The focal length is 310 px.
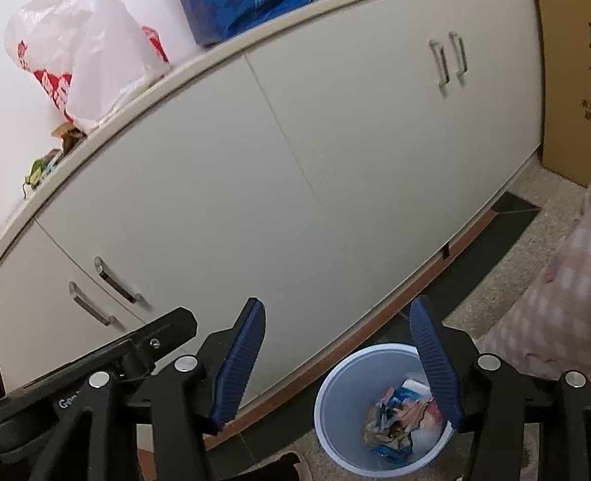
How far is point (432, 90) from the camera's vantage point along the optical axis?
0.528 metres

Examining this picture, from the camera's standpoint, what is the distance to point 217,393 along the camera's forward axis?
2.86 inches

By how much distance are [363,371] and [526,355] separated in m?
0.428

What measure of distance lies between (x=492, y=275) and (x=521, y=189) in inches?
15.41

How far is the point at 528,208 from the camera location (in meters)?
0.824

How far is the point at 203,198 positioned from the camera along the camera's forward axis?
44.3cm

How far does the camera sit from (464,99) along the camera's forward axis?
0.576m

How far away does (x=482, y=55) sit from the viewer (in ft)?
1.745

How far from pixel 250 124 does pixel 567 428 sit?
45.0 cm

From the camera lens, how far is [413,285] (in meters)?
0.834

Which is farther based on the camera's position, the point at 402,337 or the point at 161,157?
the point at 402,337

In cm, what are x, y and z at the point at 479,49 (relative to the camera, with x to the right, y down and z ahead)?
(40.7, -43.6, 52.2)

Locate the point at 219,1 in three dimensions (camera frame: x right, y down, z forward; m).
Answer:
(-0.156, -0.422, 0.430)

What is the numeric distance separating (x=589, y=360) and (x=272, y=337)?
0.618 m

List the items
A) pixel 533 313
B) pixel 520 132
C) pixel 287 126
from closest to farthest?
pixel 533 313, pixel 287 126, pixel 520 132

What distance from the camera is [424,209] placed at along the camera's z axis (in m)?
0.694

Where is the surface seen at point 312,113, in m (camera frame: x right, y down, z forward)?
(0.022, -0.194, 0.452)

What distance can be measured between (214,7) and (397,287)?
788mm

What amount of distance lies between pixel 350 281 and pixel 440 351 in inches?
24.33

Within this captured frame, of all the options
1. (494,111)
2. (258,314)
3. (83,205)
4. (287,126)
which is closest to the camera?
(258,314)

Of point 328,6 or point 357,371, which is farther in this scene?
point 357,371

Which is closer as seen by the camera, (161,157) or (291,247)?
(161,157)

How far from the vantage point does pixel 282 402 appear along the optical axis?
2.646 ft
